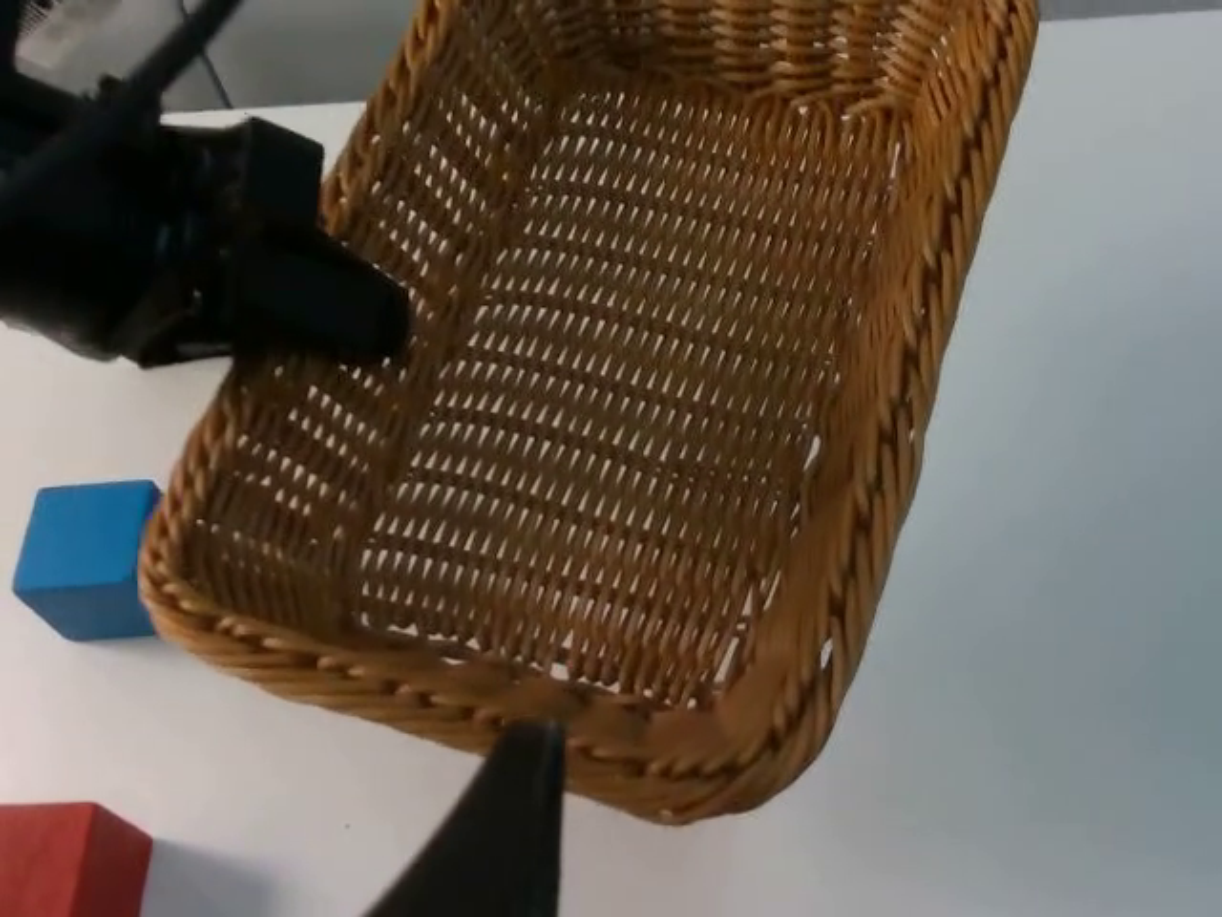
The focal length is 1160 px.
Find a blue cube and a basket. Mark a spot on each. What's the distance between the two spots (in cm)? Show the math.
Blue cube: at (88, 556), depth ≈ 47.8 cm
Basket: at (631, 438), depth ≈ 39.5 cm
Gap in the image plane ≈ 22.4 cm
Depth gap = 47.8 − 39.5 = 8.3 cm
Straight-line distance = √(gap in the image plane² + depth gap²) = √(22.4² + 8.3²) = 23.9 cm
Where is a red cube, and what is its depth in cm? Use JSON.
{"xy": [69, 860], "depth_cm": 41.3}
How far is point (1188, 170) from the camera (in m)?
0.598
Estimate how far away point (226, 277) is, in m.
0.308
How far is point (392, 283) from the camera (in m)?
0.363
